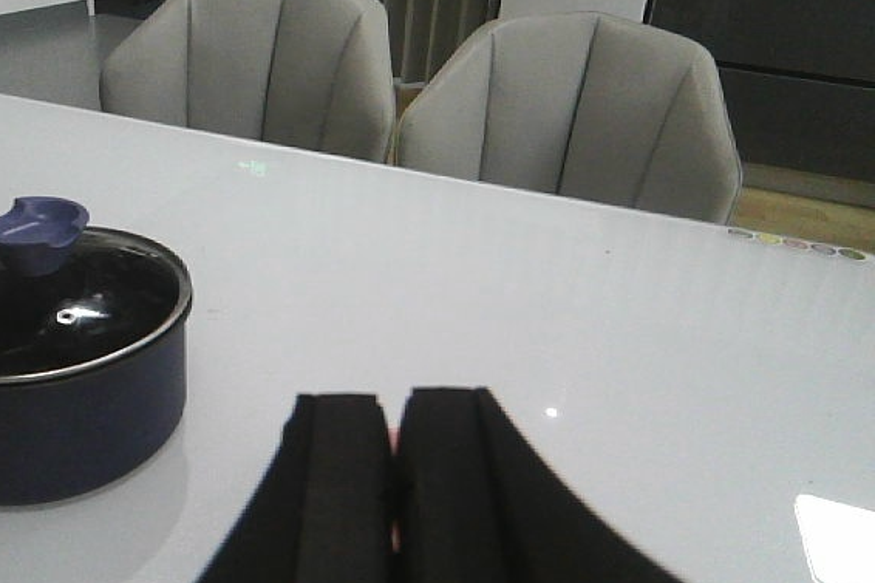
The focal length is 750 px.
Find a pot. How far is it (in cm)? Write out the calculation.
Position in the image: (62, 393)
Edge pixels: (38, 197), (38, 501)
Span in pixels = 501 - 197 = 304 px
True span ≈ 17.0 cm
Depth = focal length * true span / span in pixels = 750 * 17.0 / 304 = 41.9 cm
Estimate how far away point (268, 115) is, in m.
1.247
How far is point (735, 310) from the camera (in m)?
0.682
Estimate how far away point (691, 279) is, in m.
0.725
